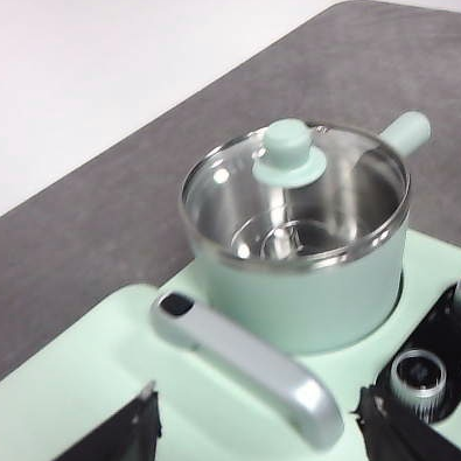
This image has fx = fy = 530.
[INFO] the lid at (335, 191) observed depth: 0.377 m
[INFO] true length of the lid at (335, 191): 0.151 m
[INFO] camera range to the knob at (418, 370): 0.331 m
